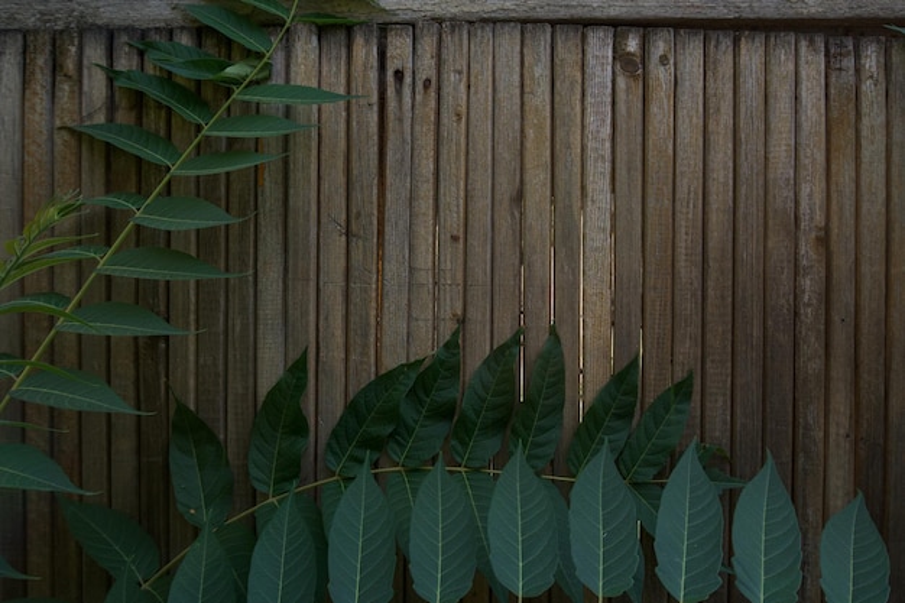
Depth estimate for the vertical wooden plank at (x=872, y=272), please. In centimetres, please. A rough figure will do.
143 centimetres

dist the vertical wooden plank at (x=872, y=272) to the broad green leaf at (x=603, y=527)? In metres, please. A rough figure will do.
0.54 metres

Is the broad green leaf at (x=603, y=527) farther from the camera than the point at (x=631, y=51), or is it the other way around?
the point at (x=631, y=51)

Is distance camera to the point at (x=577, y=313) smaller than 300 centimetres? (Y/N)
Y

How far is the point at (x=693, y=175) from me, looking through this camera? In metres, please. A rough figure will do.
1.44 metres

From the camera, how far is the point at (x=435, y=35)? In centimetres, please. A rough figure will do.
143 centimetres

